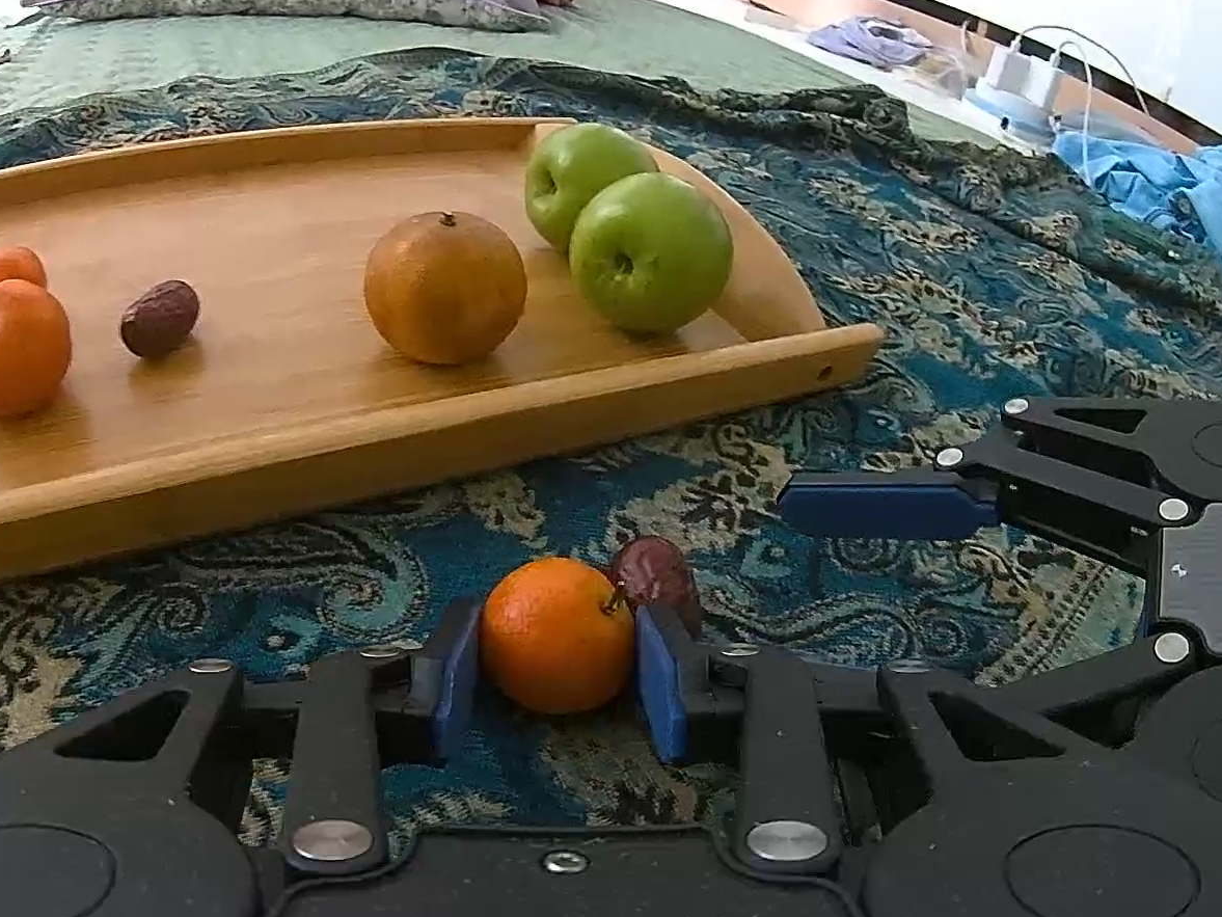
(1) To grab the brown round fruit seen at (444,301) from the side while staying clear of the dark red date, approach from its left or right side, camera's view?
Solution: left
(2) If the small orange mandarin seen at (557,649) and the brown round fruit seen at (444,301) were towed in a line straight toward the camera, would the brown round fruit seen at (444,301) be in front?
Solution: no
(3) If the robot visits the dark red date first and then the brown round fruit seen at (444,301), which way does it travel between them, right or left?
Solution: left
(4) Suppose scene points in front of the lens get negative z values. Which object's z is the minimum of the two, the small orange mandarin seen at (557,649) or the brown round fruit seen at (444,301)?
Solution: the brown round fruit
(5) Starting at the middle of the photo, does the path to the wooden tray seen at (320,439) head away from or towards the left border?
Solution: towards
